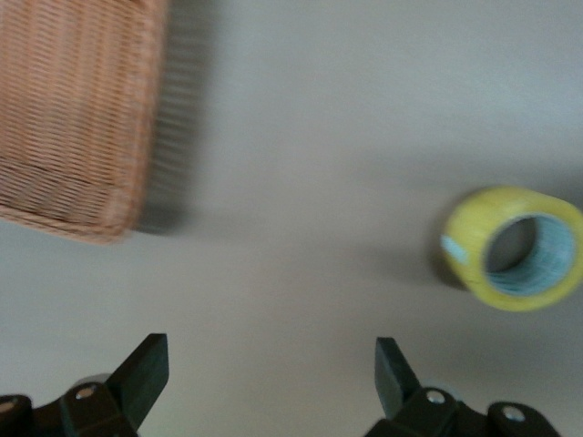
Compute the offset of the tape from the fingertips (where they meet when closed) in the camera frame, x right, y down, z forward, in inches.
[9.8, -0.6, 6.4]
